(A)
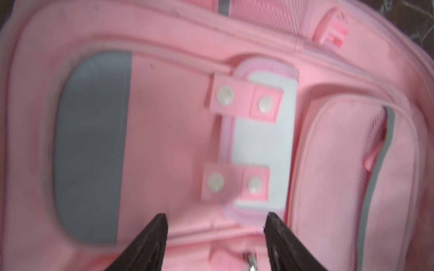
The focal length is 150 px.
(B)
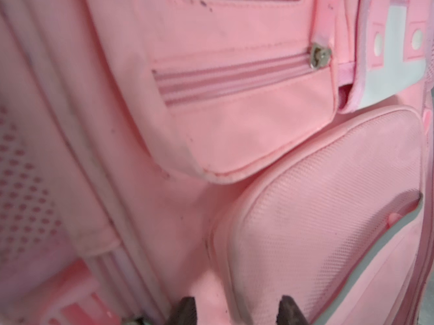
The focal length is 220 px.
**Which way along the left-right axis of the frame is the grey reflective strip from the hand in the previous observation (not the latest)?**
Left

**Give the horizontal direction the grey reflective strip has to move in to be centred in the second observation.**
Left

